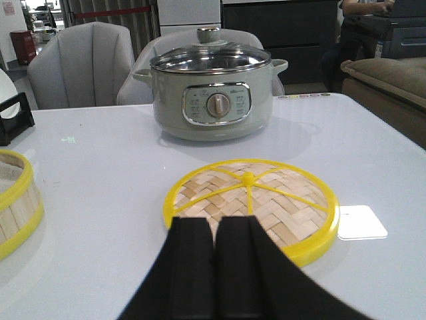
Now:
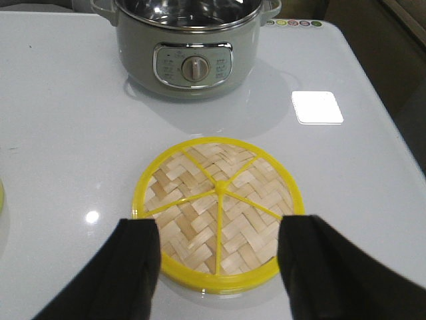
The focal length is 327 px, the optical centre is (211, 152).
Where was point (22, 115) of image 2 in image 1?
[68, 162]
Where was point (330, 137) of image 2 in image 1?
[355, 158]
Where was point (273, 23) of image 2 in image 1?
[286, 97]
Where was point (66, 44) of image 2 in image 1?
[110, 121]
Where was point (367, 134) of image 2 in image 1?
[393, 154]
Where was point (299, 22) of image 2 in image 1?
[310, 95]
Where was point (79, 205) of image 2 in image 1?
[113, 215]
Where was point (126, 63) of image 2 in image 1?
[159, 117]
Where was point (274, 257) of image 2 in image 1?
[312, 235]
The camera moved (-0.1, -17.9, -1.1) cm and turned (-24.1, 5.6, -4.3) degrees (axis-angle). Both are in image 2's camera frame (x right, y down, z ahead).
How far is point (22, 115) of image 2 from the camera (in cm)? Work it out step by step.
In image 1: (68, 162)
Lens distortion: small
With the camera's turn undone = (68, 162) rotated by (24.1, -5.6, 4.3) degrees = (18, 0)
Shift in y = 0 - 115 = -115 px
Pixels from centre = 0 - 152 = -152 px
Depth = (focal length × move down - pixels from centre × move ahead) / shift = (327 × (-17.9) - (-152) × (-1.1)) / (-115) = (-5853.3 - 167.2) / (-115) = -6020.5 / (-115) = 52.4 cm
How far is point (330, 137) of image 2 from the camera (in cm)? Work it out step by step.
In image 1: (355, 158)
Lens distortion: small
With the camera's turn undone = (355, 158) rotated by (24.1, -5.6, 4.3) degrees = (332, 26)
Shift in y = 26 - 137 = -111 px
Pixels from centre = 26 - 152 = -126 px
Depth = (focal length × move down - pixels from centre × move ahead) / shift = (327 × (-17.9) - (-126) × (-1.1)) / (-111) = (-5853.3 - 138.6) / (-111) = -5991.9 / (-111) = 54.0 cm
